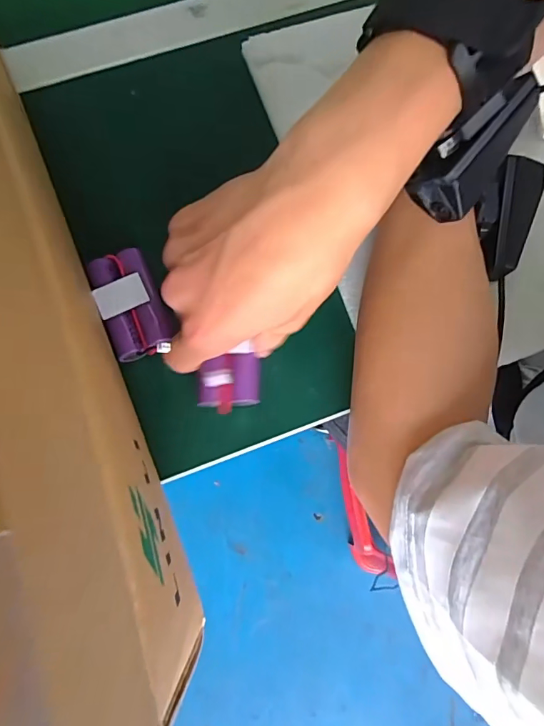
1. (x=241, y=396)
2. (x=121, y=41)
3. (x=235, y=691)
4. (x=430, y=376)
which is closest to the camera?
(x=430, y=376)

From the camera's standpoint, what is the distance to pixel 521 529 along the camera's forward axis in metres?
0.149

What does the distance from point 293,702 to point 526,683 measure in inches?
37.30

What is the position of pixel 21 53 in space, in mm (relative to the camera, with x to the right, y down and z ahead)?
(-184, -228, 329)

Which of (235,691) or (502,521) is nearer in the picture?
(502,521)

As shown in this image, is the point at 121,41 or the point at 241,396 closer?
the point at 241,396

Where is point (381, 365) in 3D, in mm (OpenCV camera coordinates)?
(56, 1, 227)

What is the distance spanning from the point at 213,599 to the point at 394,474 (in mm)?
837

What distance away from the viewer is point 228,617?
2.965 feet

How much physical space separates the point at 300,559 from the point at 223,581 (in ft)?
0.562

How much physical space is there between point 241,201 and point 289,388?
127 millimetres

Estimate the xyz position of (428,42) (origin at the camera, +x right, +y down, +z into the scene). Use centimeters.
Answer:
(5.8, -11.8, 16.4)

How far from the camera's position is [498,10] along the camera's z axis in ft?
0.498

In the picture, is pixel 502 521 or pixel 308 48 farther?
pixel 308 48

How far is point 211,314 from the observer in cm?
19.6

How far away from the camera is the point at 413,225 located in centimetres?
23.3

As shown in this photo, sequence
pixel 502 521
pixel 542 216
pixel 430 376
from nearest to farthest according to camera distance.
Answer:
pixel 502 521 → pixel 430 376 → pixel 542 216

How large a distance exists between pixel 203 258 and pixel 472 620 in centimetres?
17.2

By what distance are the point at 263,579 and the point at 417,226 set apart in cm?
88.4

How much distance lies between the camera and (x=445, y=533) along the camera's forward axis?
0.554 ft

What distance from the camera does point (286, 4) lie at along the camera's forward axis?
0.346 m

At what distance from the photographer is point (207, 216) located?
0.656 ft

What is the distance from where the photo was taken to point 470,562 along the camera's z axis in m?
0.159
